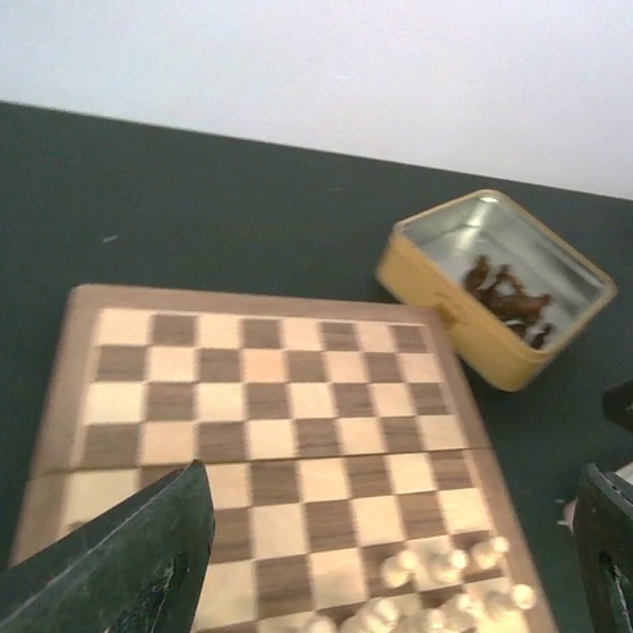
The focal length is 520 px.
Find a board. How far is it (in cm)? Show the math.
Pixel: (327, 414)
Edge pixels: (35, 450), (502, 482)
Apparent size = √((502 − 35)² + (482 − 450)²) = 468 px
True size ≈ 29.2 cm
Depth = focal length × true size ÷ apparent size = 520 × 29.2 ÷ 468 = 32.4 cm
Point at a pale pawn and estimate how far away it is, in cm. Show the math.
Pixel: (488, 553)
Edge pixels: (474, 560), (508, 546)
Apparent size = √((508 − 474)² + (560 − 546)²) = 37 px
True size ≈ 2.3 cm
Depth = focal length × true size ÷ apparent size = 520 × 2.3 ÷ 37 = 32.3 cm
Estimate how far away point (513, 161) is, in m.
0.772
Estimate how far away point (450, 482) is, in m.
0.355
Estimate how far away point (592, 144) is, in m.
0.788
